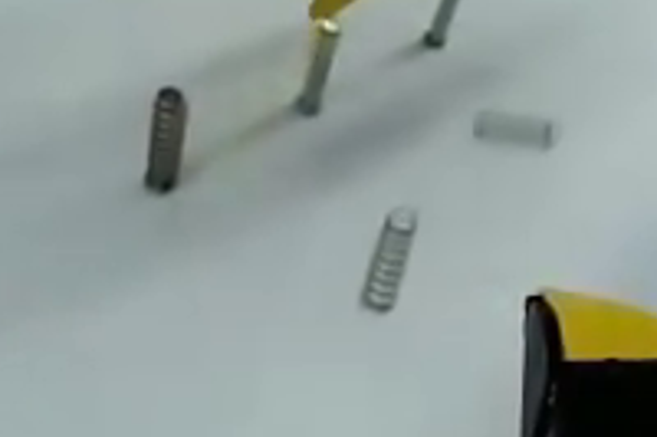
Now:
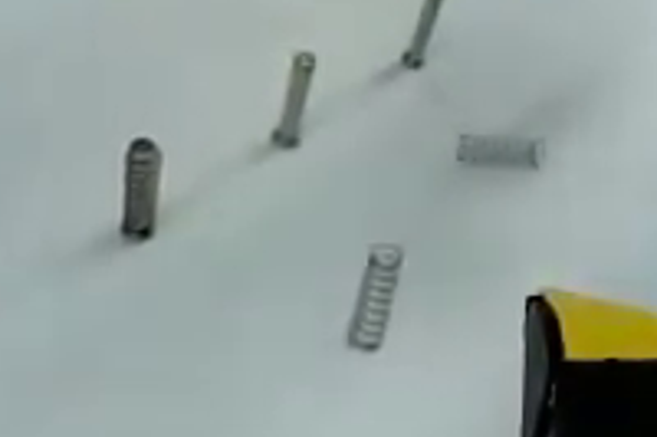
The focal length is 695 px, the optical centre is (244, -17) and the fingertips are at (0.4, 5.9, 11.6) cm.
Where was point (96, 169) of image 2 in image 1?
[124, 123]
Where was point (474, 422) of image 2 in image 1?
[476, 413]
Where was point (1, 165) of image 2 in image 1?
[28, 120]
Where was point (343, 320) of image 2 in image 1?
[357, 280]
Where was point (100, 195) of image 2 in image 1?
[125, 147]
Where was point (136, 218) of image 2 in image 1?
[160, 170]
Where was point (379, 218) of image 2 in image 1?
[396, 185]
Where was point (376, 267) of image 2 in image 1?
[391, 231]
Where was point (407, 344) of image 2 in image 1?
[417, 305]
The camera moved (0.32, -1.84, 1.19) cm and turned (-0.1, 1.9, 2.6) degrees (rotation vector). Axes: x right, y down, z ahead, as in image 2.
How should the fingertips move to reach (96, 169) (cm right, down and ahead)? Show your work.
In image 1: (124, 123)
Lens distortion: too large to triangulate
Depth by eye ~ 33.5 cm
Right of the camera ~ -7.4 cm
Down from the camera ~ 9.3 cm
From the fingertips = (right, down, depth) - fingertips = (-7.4, 9.3, 33.5) - (0.4, 5.9, 11.6) = (-7.8, 3.4, 21.9) cm
Would closing now pinch that exact spot? no
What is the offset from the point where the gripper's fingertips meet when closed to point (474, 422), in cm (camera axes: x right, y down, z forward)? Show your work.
In image 1: (476, 413)
Lens distortion: too large to triangulate
Depth by eye ~ 23.6 cm
Right of the camera ~ 9.6 cm
Down from the camera ~ 18.3 cm
From the fingertips = (right, down, depth) - fingertips = (9.6, 18.3, 23.6) - (0.4, 5.9, 11.6) = (9.2, 12.4, 12.0) cm
Would closing now pinch that exact spot? no
